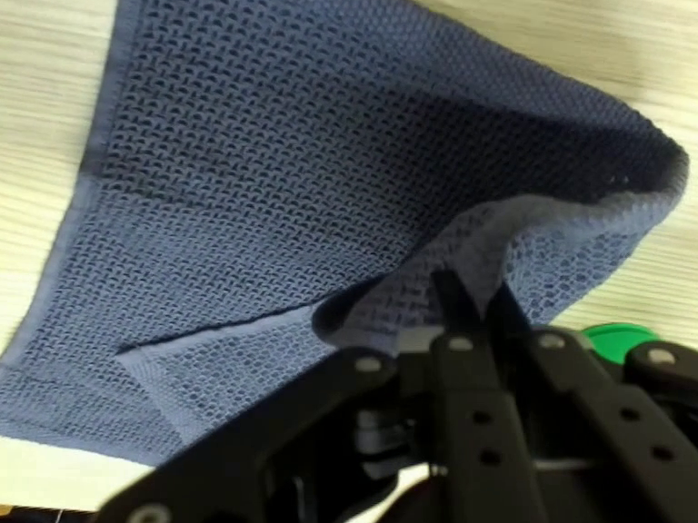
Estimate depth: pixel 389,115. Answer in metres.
Around 0.241 m.
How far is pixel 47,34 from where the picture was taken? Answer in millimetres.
Around 220 mm.
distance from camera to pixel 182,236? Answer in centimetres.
Around 28.3 cm.
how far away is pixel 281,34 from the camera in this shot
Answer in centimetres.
Around 21.8 cm.
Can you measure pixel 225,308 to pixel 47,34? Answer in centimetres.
Around 14.5 cm.
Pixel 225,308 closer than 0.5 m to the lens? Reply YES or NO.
YES.
